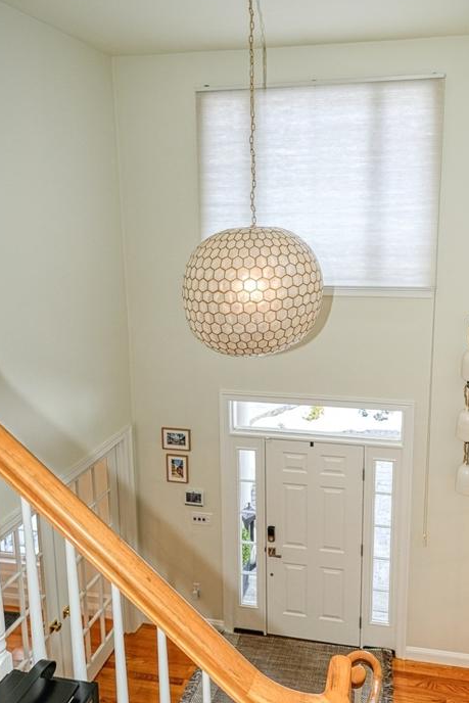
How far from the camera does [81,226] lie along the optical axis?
5171 mm

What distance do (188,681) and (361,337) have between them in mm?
3178

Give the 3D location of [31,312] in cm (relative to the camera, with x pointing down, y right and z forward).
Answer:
(-26, -133, 450)

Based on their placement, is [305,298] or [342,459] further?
[342,459]

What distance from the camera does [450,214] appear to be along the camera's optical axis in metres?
5.21

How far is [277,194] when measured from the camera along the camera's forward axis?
549cm

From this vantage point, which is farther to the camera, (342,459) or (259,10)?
(342,459)

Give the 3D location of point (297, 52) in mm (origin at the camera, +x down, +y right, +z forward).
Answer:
(-2259, 479, 5235)

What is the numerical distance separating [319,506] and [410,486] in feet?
2.65

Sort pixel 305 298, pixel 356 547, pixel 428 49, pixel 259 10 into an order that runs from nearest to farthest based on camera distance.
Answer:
pixel 305 298
pixel 259 10
pixel 428 49
pixel 356 547

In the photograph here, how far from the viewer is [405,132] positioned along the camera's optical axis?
517 centimetres

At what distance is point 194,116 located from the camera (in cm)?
553

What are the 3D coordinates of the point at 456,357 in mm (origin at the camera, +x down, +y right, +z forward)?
(45, 1743, 5415)

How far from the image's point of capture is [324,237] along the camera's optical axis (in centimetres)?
546

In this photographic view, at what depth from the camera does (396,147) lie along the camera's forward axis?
5203 millimetres

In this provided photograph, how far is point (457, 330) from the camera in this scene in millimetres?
5367

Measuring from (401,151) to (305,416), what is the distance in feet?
7.58

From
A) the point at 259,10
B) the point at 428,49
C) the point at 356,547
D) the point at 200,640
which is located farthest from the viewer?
the point at 356,547

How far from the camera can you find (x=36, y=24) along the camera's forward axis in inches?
174

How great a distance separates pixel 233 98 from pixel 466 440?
3221 millimetres

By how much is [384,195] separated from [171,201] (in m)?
1.73

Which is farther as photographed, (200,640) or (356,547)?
(356,547)

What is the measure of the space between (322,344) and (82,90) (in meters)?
2.68
